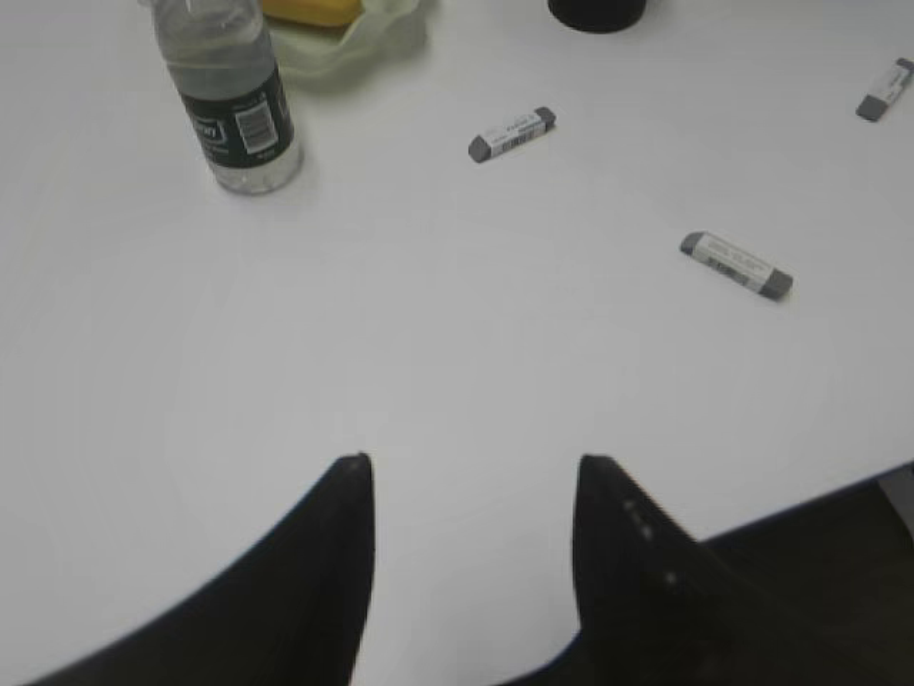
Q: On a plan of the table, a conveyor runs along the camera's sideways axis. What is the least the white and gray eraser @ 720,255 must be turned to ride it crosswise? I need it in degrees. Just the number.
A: 50
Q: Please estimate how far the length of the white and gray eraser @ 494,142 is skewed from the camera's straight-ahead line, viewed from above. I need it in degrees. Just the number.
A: 58
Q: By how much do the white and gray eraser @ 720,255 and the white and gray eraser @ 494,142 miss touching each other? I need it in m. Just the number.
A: 0.125
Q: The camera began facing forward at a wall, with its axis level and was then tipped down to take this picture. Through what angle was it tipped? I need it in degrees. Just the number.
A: 59
